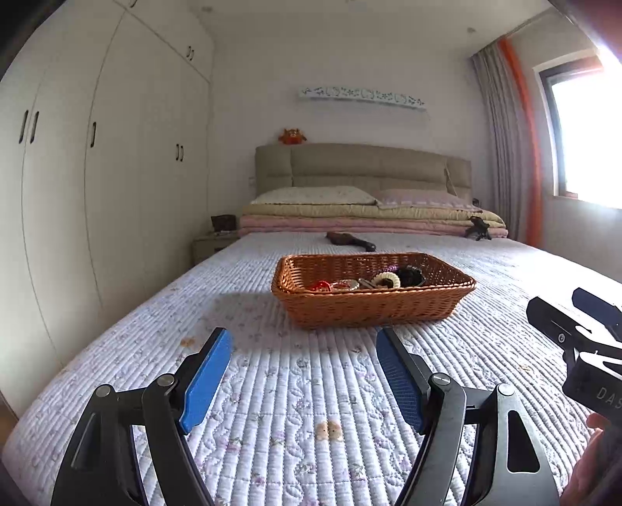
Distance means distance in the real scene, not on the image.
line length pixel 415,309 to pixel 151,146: 156.8 centimeters
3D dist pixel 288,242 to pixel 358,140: 138.2 centimeters
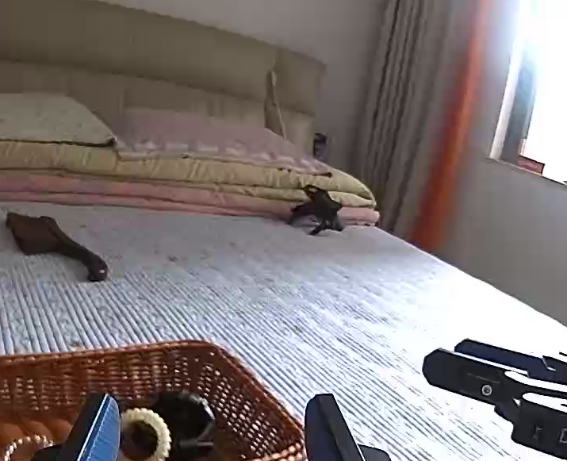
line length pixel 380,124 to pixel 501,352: 235.0 centimeters
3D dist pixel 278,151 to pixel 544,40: 145.6 centimeters
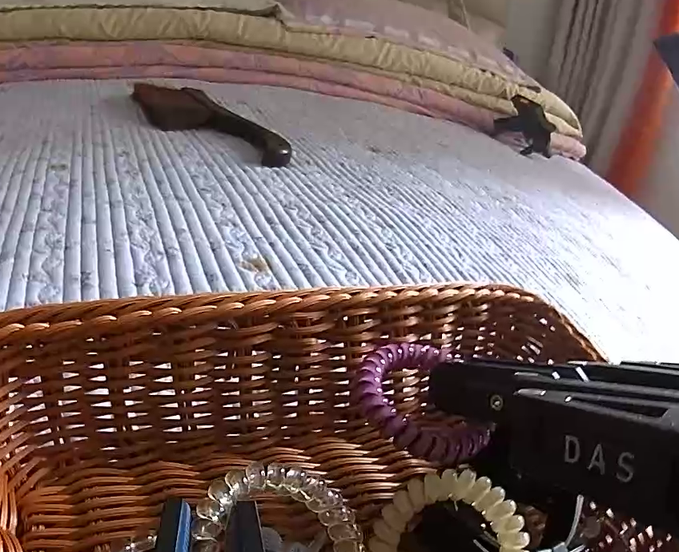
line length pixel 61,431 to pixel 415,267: 28.7 centimeters
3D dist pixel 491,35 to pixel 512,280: 166.8 centimeters
